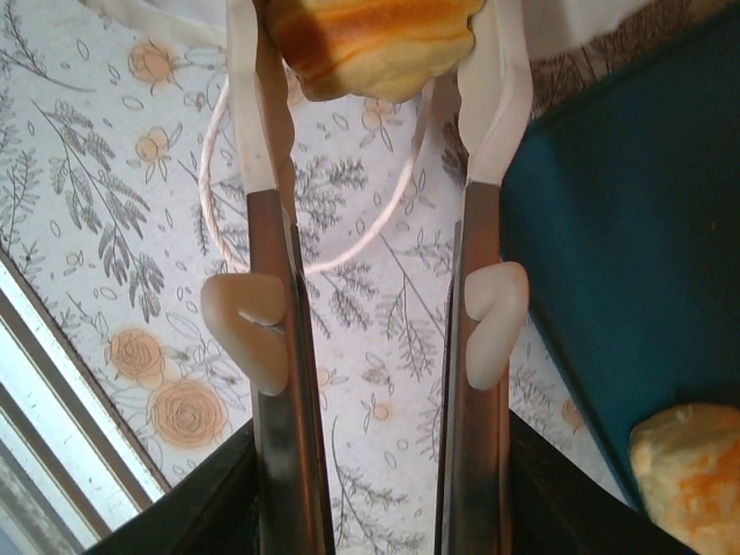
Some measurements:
### If the croissant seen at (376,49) and the loaf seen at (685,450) traded places, would the croissant then be on the right or left of the loaf in the photo?
Right

### If the camera's far clipping plane were pulled steadily inward, which of the loaf or the croissant would get clipped first?
The loaf

### If the picture were rotated 90 degrees clockwise, would the loaf appear above or below the croissant?
Below

### With only the camera's flash lighting them and equally reflective surfaces, which should I tell someone will look dimmer, the croissant or the loaf?
The loaf

